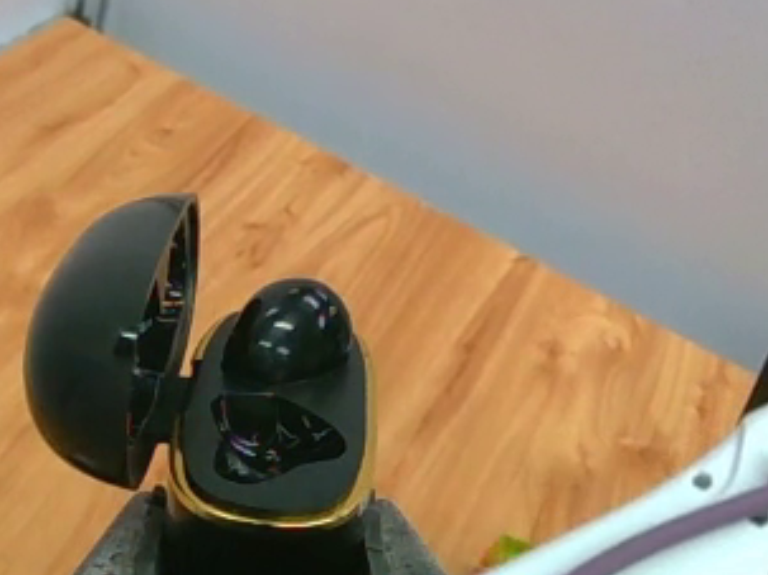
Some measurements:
> Looking at the lid, how wide is it?
about 1.7cm
> I need the width of the tiny black earbud at (x=290, y=343).
about 1.3cm
> how far away is the tiny black earbud at (x=290, y=343) from the lid at (x=110, y=312)
about 1.9cm
> the depth at the tiny black earbud at (x=290, y=343)?
about 11.7cm
